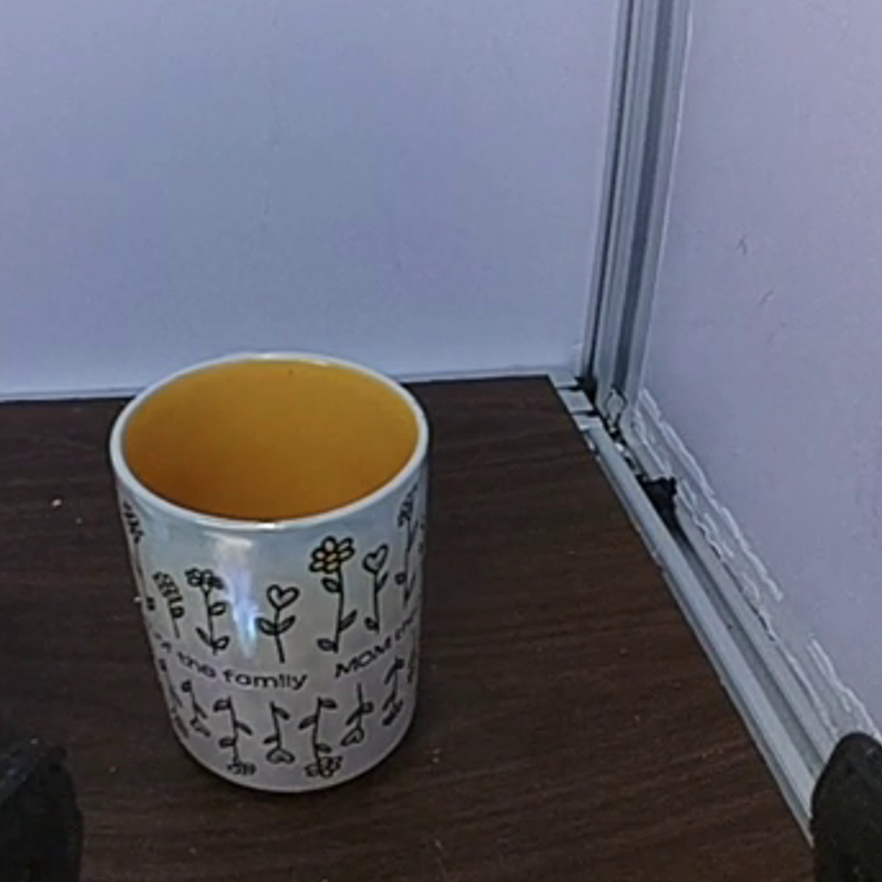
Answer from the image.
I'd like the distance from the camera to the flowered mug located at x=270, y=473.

~27.7 centimeters

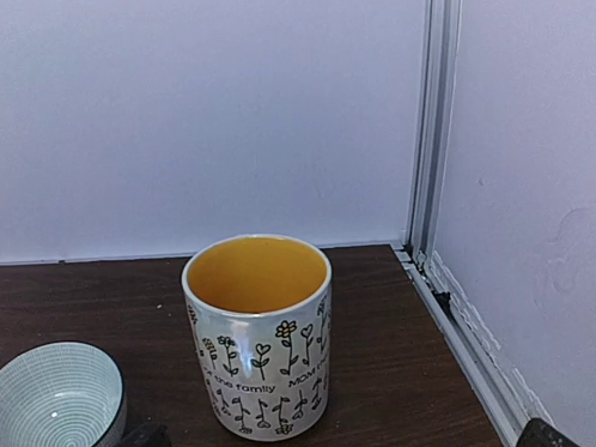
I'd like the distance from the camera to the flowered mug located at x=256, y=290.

~27.4 centimeters

